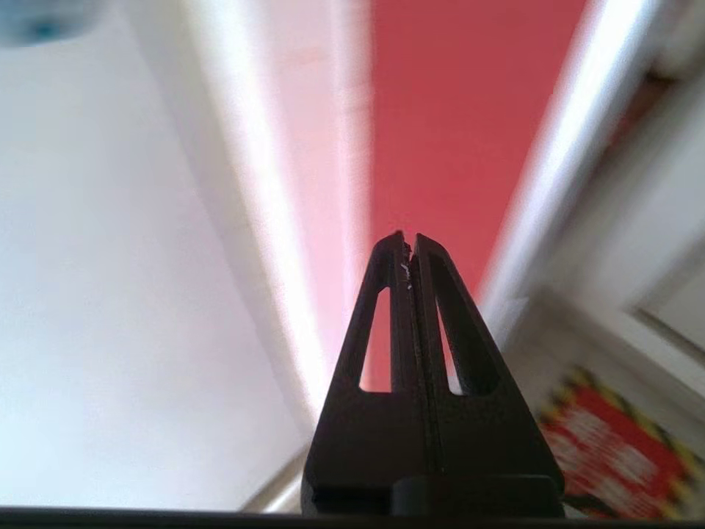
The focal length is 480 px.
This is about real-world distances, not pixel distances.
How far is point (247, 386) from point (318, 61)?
0.393 m

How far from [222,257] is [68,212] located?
0.137 metres

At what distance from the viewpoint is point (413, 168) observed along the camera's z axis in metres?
0.403

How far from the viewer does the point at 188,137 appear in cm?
33.4

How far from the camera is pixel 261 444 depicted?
714mm

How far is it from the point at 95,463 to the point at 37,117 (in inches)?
13.31

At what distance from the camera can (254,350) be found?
21.59 inches

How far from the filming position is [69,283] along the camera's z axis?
0.329 meters

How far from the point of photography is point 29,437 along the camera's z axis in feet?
1.246

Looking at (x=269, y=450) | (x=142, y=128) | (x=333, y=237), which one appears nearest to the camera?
(x=142, y=128)

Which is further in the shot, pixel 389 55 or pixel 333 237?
pixel 333 237

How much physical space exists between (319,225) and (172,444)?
12.02 inches

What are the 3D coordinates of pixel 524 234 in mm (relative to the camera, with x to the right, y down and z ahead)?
(128, -22, 350)

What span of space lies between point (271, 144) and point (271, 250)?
124mm

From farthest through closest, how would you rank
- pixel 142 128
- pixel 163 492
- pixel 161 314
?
pixel 163 492, pixel 161 314, pixel 142 128

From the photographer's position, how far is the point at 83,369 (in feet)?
1.244

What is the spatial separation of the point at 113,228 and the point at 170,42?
0.128 meters

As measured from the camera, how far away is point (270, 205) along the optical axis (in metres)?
0.425

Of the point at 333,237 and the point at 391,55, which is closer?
the point at 391,55

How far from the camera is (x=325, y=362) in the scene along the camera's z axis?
2.191ft

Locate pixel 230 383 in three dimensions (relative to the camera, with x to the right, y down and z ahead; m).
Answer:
(-0.140, 0.137, 0.550)

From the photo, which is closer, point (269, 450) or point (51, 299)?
point (51, 299)

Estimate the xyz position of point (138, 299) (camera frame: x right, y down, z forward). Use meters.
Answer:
(-0.168, 0.027, 0.380)
